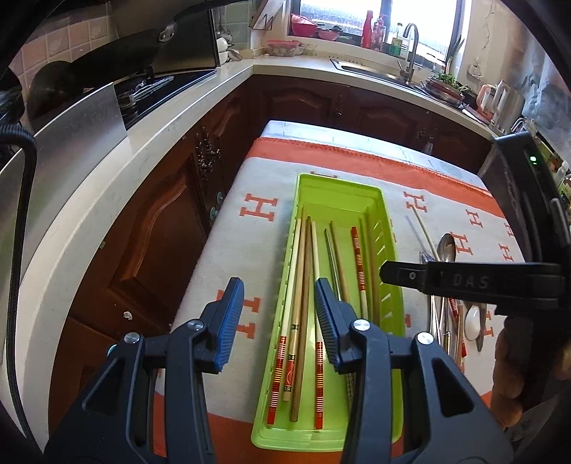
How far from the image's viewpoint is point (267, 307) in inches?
8.56

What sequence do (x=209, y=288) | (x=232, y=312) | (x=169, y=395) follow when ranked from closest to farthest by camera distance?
(x=169, y=395), (x=232, y=312), (x=209, y=288)

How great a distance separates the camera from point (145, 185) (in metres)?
0.275

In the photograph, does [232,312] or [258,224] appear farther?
[258,224]

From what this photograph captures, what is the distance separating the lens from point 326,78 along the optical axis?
0.639m

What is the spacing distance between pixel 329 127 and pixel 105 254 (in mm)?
815

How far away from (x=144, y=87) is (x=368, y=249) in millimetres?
609

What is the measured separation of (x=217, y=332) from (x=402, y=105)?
90.5 cm

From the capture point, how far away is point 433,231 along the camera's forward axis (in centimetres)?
30.2

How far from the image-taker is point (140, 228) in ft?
0.960

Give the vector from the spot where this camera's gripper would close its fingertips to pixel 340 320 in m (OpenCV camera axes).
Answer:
(0.025, 0.006, -0.047)

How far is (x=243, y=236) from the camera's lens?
0.900 ft

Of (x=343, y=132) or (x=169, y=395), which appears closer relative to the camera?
(x=169, y=395)

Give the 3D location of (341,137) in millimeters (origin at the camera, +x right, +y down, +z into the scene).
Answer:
(146, -206, 480)

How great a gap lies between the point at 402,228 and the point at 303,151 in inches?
9.28

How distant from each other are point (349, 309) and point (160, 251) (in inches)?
14.17

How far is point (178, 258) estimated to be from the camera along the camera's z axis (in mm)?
418

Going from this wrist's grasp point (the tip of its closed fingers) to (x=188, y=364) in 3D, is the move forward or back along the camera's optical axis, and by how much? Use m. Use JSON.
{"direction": "back", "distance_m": 0.075}

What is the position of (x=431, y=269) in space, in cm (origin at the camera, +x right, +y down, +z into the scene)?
(9.8, 3.0, 11.6)

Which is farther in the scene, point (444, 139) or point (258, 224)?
point (444, 139)

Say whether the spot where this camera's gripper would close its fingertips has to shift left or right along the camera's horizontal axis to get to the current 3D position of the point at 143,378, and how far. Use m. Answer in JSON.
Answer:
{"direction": "left", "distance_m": 0.048}

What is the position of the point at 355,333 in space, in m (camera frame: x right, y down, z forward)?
(0.029, 0.042, 0.072)

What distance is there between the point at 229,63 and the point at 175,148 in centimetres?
56.1

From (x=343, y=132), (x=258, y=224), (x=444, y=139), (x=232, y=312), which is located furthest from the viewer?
(x=444, y=139)

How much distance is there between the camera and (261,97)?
2.401 feet

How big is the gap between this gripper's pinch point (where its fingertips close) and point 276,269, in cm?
11.8

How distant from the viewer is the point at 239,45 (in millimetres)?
701
